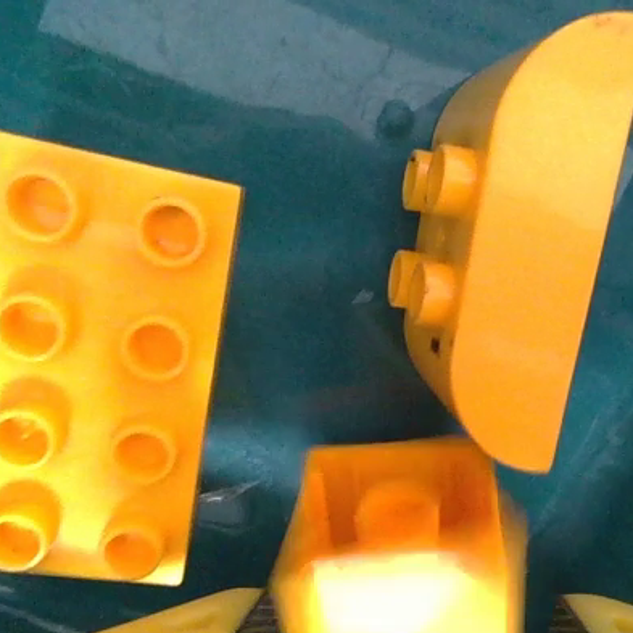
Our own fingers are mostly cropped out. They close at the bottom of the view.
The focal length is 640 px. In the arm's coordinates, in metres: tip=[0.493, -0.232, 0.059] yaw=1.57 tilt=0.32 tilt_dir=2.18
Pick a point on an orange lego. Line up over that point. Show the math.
Orange lego: at (107, 250)
Spot straight below the gripper: (415, 623)
Error right in the image ~ -0.039 m
Error up in the image ~ 0.053 m
Image right, in the arm's axes = (cos(yaw), sin(yaw)) = (cos(1.57), sin(1.57)) = (0.001, 1.000)
Image up, in the arm's axes = (-sin(yaw), cos(yaw)) = (-1.000, 0.001)
Move = error right * image right + error up * image up = -0.039 * (0.001, 1.000) + 0.053 * (-1.000, 0.001) = (-0.053, -0.039) m
Target = tip + move = (0.493, -0.232) + (-0.053, -0.039) = (0.440, -0.271) m
Length of the move = sqrt((-0.053)**2 + (-0.039)**2) = 0.066 m
Lined up before the move (within 0.02 m)? 0.066 >= 0.02, so no
